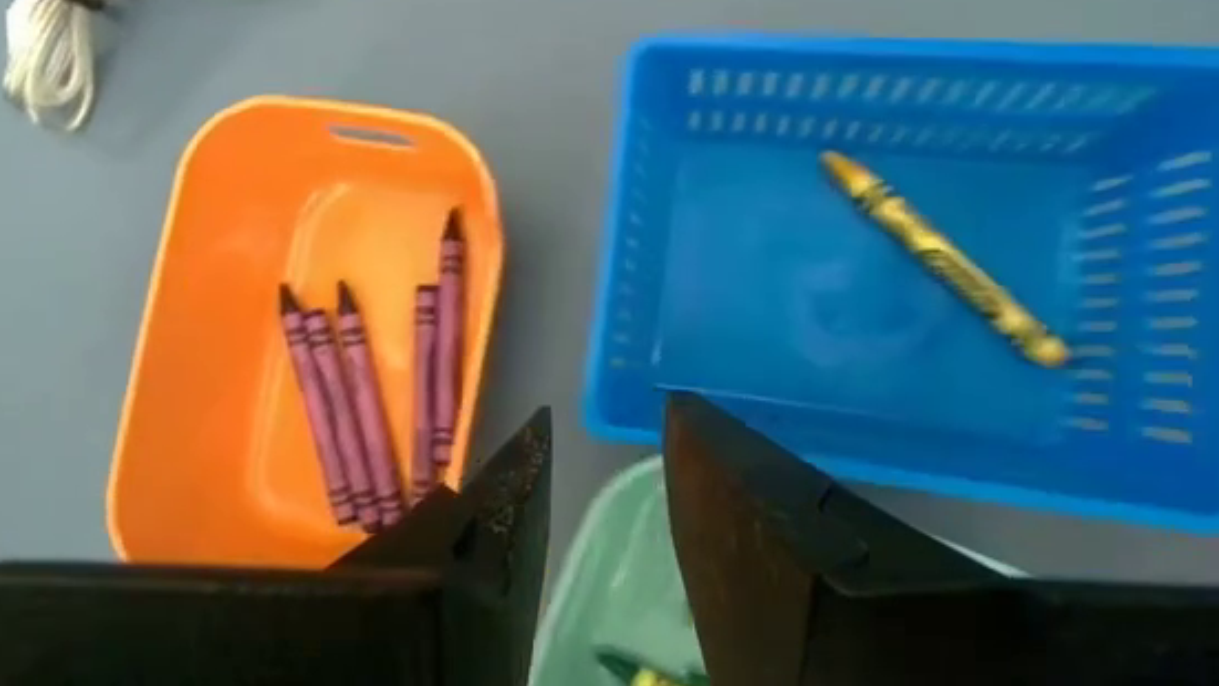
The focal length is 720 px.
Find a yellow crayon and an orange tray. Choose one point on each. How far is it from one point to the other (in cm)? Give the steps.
Yellow crayon: at (881, 204), depth ≈ 22.7 cm
Orange tray: at (321, 182), depth ≈ 26.5 cm
Gap across the image ≈ 18.9 cm
Depth gap = 26.5 − 22.7 = 3.8 cm
Straight-line distance = √(gap across the image² + depth gap²) = √(18.9² + 3.8²) = 19.3 cm
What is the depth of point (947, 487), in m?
0.171
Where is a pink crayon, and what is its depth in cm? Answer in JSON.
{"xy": [290, 313], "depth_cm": 26.6}
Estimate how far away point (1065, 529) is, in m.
0.216
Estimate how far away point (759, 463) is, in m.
0.080
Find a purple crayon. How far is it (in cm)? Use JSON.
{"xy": [350, 319], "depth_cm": 26.1}
